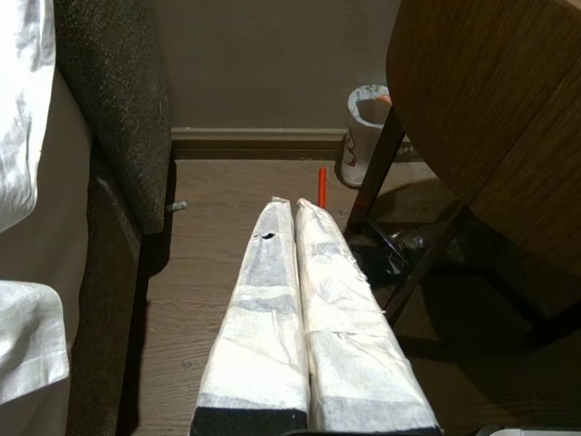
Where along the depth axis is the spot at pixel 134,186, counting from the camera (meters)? 0.581 metres
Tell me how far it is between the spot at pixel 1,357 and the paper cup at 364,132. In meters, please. 0.679 metres
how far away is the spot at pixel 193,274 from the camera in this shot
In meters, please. 0.800 metres
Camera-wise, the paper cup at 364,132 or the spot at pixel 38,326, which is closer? the spot at pixel 38,326
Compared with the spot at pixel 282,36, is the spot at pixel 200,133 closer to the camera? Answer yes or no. no
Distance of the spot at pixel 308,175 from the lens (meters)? 0.937 metres
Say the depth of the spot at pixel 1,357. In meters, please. 0.198 metres
